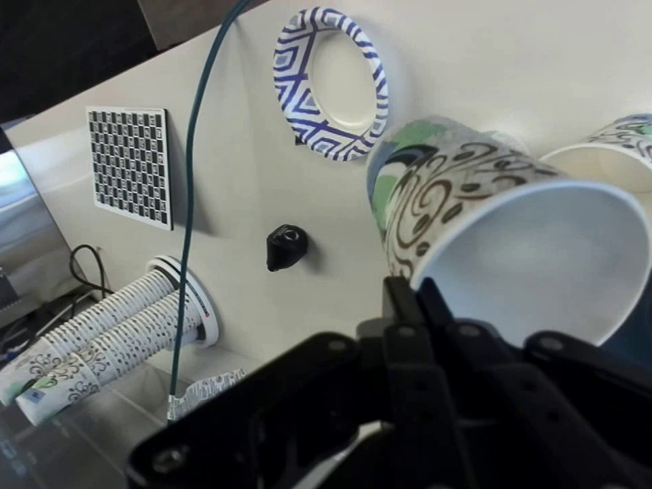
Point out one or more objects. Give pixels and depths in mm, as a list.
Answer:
- coffee (442,196): 169 mm

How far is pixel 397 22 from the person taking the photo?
45.9 centimetres

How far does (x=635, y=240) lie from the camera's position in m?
0.175

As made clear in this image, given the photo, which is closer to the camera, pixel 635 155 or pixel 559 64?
pixel 635 155

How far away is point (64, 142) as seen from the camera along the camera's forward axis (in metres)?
1.240

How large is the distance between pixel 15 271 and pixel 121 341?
913 millimetres

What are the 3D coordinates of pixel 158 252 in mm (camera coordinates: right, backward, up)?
(-393, -1167, -20)

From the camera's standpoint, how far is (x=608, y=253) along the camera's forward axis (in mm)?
185

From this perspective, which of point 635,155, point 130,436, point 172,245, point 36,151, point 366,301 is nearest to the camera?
point 635,155

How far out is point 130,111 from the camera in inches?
35.80

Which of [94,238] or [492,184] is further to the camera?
[94,238]

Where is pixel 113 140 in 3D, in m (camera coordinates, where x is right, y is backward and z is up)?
(-0.419, -0.983, 0.206)

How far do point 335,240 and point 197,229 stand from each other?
38.7 centimetres

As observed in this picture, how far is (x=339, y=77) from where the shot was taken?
542mm

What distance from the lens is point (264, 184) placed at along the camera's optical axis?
0.733m

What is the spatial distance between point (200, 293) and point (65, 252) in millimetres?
942

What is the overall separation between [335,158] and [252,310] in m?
0.498

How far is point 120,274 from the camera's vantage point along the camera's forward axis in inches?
57.26
